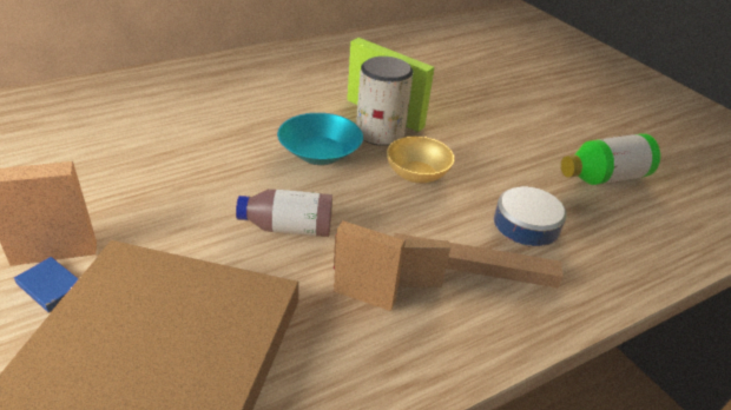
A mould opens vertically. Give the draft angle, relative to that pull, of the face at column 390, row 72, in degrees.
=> 88 degrees
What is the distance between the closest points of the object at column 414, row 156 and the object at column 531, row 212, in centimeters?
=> 8.0 centimeters
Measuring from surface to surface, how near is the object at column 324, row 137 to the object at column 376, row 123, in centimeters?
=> 1.1 centimeters
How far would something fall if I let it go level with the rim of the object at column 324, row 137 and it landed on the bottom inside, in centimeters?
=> 2.5 centimeters
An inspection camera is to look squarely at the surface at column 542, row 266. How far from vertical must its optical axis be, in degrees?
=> 1 degree
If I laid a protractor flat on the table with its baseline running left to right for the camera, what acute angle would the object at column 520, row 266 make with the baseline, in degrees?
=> 10 degrees
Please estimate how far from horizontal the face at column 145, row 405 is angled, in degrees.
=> 0 degrees
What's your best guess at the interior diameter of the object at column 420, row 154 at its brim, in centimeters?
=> 8.9 centimeters
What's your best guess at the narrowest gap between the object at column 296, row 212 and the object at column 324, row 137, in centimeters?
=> 8.3 centimeters
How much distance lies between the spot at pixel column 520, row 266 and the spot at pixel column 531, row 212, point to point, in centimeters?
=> 8.6 centimeters
